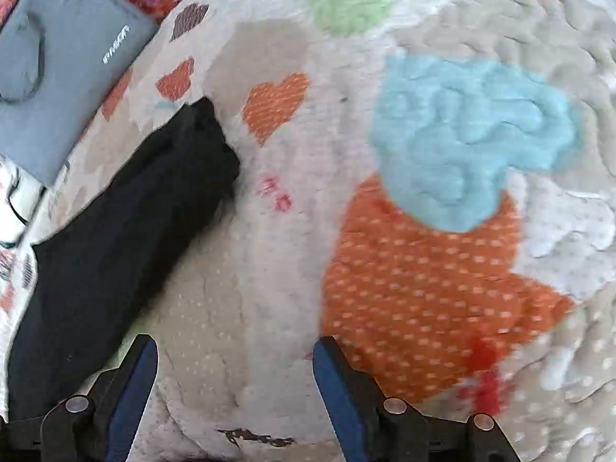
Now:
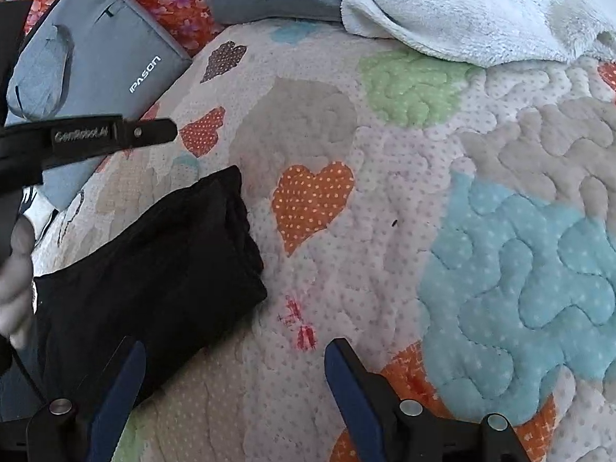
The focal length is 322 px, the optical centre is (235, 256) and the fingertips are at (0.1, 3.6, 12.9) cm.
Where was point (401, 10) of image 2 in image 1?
out of view
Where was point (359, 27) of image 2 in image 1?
out of view
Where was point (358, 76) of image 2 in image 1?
[307, 9]
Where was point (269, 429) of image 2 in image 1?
[264, 289]
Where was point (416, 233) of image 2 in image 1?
[360, 100]
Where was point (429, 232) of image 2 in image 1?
[370, 97]
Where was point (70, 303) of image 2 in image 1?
[67, 260]
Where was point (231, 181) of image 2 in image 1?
[205, 108]
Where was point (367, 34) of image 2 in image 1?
out of view
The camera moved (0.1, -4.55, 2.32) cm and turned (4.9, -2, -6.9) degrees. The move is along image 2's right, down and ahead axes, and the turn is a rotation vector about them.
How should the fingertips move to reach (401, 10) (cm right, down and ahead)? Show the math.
In image 1: out of view, so can't triangulate
Depth ≈ 12.6 cm
Right of the camera ≈ 9.6 cm
Down from the camera ≈ -14.2 cm
Offset = (right, down, depth) - fingertips = (9.6, -14.2, 12.6) - (0.1, 3.6, 12.9) = (9.5, -17.8, -0.3) cm
Between the fingers? no
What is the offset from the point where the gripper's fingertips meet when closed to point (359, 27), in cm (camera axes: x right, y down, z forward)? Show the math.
In image 1: out of view, so can't triangulate
Depth ≈ 18.6 cm
Right of the camera ≈ 9.5 cm
Down from the camera ≈ -17.4 cm
Offset = (right, down, depth) - fingertips = (9.5, -17.4, 18.6) - (0.1, 3.6, 12.9) = (9.4, -21.0, 5.7) cm
Between the fingers? no
